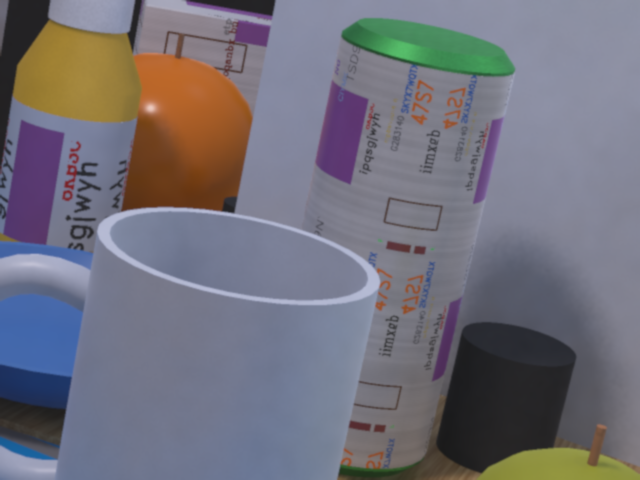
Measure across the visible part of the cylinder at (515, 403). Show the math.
Physical size ≈ 3.7 cm
Opposite edges: (449, 387), (561, 415)
Apparent size = √((561 - 449)² + (415 - 387)²) = 115 px
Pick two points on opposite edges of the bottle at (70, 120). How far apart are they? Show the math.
Physical size ≈ 4.6 cm
Opposite edges: (10, 111), (134, 131)
Apparent size = √((134 - 10)² + (131 - 111)²) = 126 px
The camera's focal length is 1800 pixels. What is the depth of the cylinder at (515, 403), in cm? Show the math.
Depth = focal length · physical size / apparent size = 1800 · 3.7 / 115 = 57.9 cm
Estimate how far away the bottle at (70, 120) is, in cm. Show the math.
Depth = focal length · physical size / apparent size = 1800 · 4.6 / 126 = 65.7 cm
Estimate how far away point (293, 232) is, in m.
0.470
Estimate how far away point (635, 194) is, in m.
0.593
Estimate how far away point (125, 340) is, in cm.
41.9
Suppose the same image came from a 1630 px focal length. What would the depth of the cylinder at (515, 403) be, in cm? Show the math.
Depth = focal length · physical size / apparent size = 1630 · 3.7 / 115 = 52.4 cm
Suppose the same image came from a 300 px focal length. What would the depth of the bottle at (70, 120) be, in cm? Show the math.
Depth = focal length · physical size / apparent size = 300 · 4.6 / 126 = 11.0 cm
